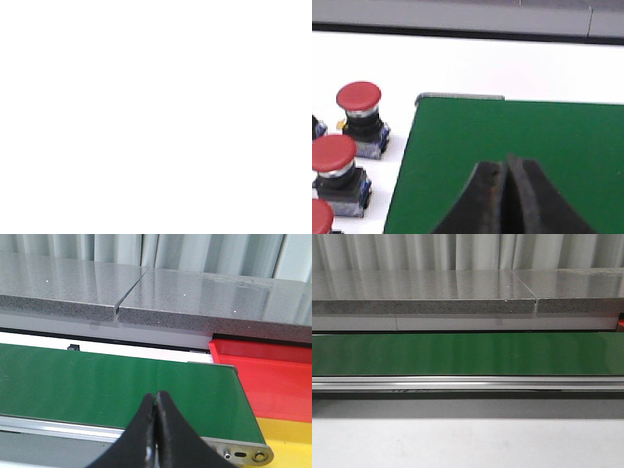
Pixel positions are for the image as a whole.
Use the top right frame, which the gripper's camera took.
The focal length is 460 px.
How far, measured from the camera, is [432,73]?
54.4 cm

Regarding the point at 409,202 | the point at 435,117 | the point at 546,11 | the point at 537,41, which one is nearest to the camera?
the point at 409,202

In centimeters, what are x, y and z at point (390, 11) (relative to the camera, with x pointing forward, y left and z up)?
(58.1, 9.7, 13.3)

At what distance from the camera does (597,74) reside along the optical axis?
0.54 meters

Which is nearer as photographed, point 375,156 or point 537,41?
point 375,156

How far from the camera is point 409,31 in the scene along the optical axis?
601 mm

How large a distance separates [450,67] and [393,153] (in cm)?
13.9

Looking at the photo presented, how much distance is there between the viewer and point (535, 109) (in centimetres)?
40.3

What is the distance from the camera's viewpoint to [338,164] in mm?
361

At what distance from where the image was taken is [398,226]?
329 mm

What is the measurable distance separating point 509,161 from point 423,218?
229mm

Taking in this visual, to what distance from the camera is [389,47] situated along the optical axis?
58.4 centimetres

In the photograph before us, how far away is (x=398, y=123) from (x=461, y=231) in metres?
0.41

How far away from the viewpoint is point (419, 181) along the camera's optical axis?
0.35 meters

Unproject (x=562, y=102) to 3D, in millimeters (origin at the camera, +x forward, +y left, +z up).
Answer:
(408, -85, 13)

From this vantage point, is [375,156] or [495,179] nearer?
[495,179]

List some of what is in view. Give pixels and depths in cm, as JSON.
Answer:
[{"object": "red buttons", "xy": [331, 153], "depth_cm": 36.8}, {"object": "green conveyor belt", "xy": [605, 181], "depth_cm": 34.9}]

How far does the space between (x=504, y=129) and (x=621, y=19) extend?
0.862ft
